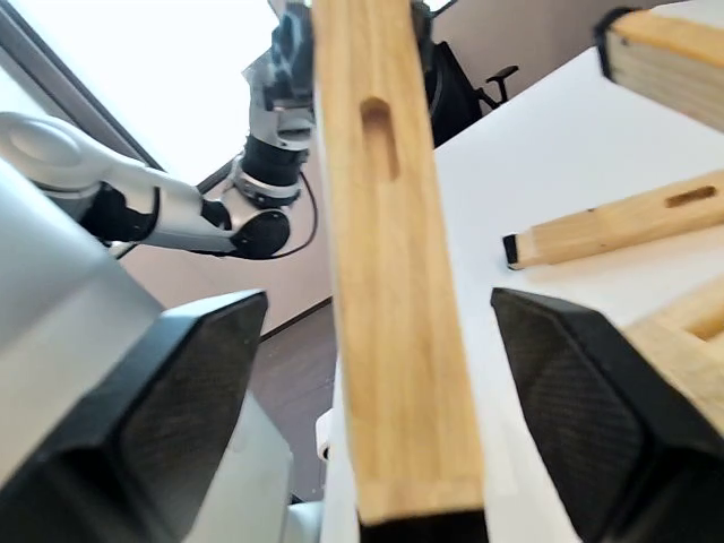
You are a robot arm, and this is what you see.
Compare the depth of point (556, 337) and point (265, 231). Which is farther?
Answer:
Point (265, 231)
What's the depth of point (356, 247) in this frame (cm)?
Answer:
8.4 cm
Which is the more faraway one, point (389, 58) or point (706, 243)?
Answer:
Point (706, 243)
Which one is closer up, point (205, 343) or point (312, 28)?
Answer:
Point (205, 343)
